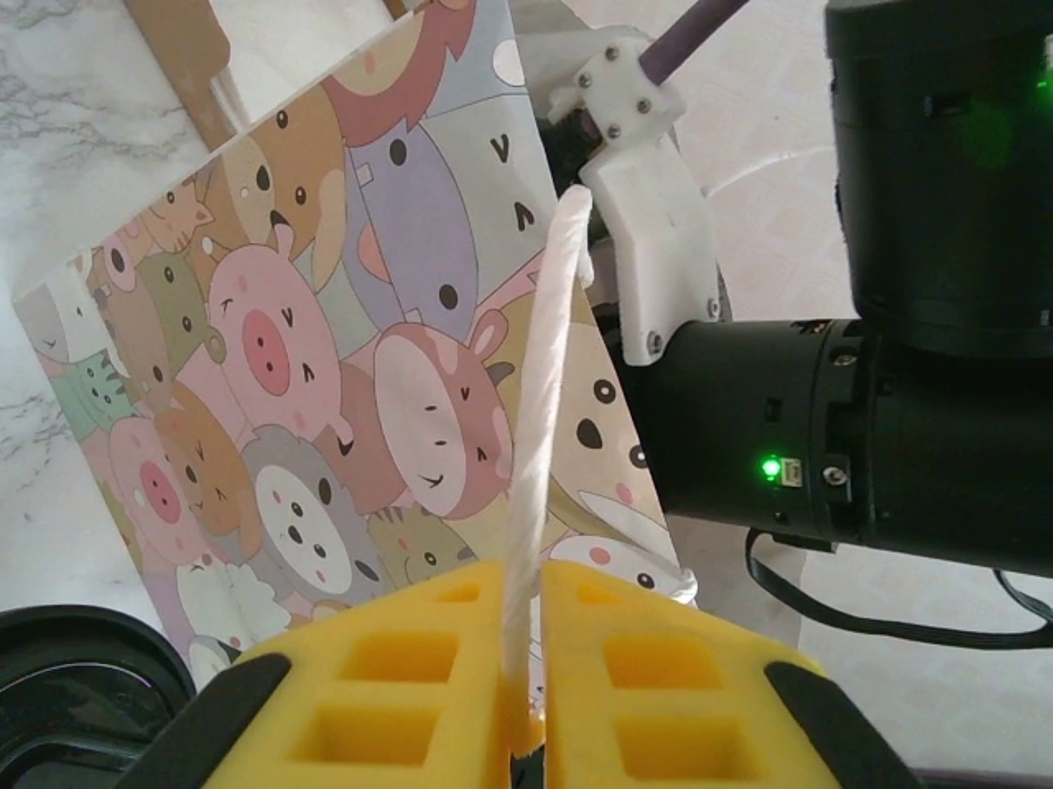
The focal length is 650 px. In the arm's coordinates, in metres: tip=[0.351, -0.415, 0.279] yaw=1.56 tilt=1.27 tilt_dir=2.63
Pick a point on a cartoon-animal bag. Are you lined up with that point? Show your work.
Cartoon-animal bag: pixel (283, 360)
Going straight down, the gripper lands at: (66, 638)
Offset right in the image ~ 0.014 m
Offset up in the image ~ 0.076 m
Image right, in the arm's axes = (cos(yaw), sin(yaw)) = (cos(1.56), sin(1.56)) = (0.011, 1.000)
Image up, in the arm's axes = (-sin(yaw), cos(yaw)) = (-1.000, 0.011)
Move = offset right * image right + offset up * image up = 0.014 * (0.011, 1.000) + 0.076 * (-1.000, 0.011) = (-0.076, 0.015) m
New position = tip + move = (0.351, -0.415) + (-0.076, 0.015) = (0.275, -0.400) m
Distance to move = sqrt((-0.076)**2 + 0.015**2) = 0.077 m
Lined up (within 0.02 m)? 0.077 >= 0.02, so no
